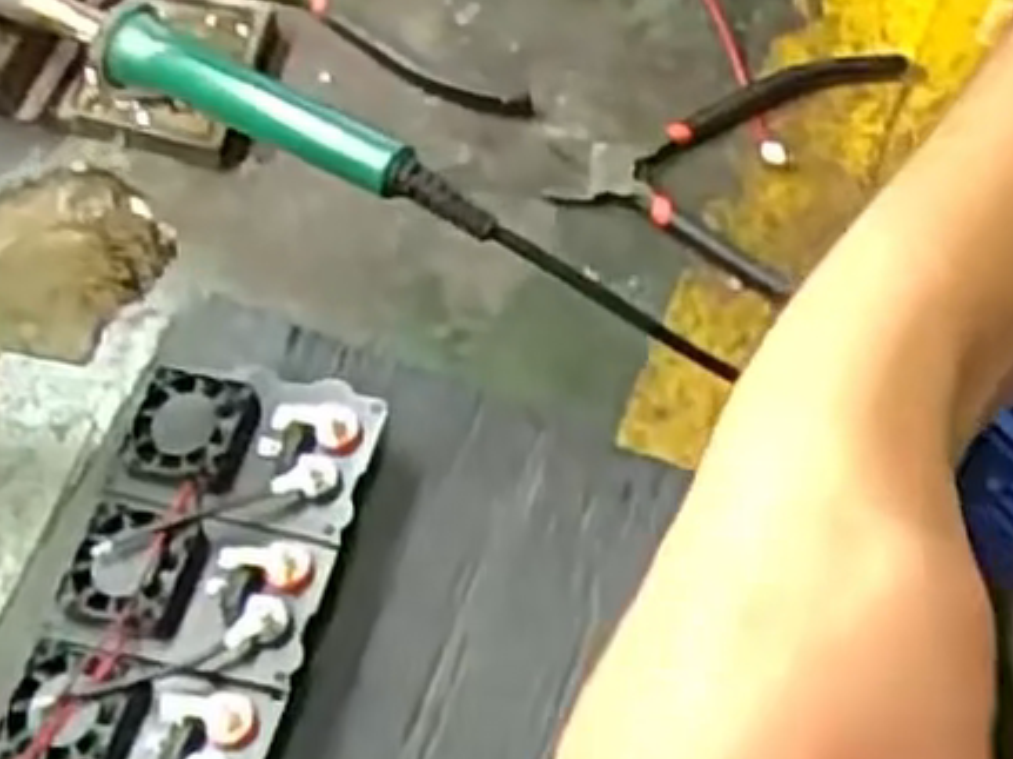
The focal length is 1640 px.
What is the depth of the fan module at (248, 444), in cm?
57.8
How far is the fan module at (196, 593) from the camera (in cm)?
55.0
